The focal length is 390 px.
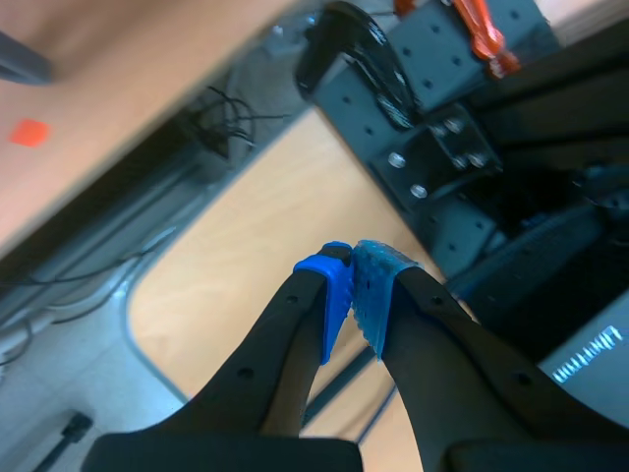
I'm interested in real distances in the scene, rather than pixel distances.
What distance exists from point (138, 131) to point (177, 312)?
148mm

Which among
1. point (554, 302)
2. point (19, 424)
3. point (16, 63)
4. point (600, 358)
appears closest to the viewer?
point (16, 63)

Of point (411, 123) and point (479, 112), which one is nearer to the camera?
point (479, 112)

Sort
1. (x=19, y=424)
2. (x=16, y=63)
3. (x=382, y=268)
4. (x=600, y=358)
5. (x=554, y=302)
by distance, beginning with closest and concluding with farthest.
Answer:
(x=382, y=268) < (x=16, y=63) < (x=600, y=358) < (x=554, y=302) < (x=19, y=424)

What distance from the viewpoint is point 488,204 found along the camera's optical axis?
327 mm

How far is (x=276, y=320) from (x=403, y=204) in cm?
24.4

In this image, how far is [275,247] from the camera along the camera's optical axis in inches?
12.47

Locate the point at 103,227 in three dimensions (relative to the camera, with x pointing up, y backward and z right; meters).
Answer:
(0.020, -0.482, -0.269)

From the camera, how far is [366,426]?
1.149 feet

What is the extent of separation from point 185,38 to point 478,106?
0.740 feet

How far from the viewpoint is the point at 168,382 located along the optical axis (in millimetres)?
321

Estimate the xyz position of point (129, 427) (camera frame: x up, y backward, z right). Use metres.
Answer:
(-0.497, -1.036, -0.510)

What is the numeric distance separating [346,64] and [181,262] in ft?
0.666

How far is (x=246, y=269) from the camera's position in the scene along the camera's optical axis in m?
0.316

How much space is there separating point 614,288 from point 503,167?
0.435 ft

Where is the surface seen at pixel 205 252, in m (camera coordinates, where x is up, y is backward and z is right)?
(-0.007, -0.310, -0.089)

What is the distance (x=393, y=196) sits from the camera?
12.34 inches

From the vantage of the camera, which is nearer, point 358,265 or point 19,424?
point 358,265

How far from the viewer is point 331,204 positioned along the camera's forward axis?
0.318 m

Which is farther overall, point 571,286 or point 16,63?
point 571,286

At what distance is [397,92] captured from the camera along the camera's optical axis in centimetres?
29.2

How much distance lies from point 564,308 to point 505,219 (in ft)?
0.276

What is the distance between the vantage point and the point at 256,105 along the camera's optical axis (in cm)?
96.8
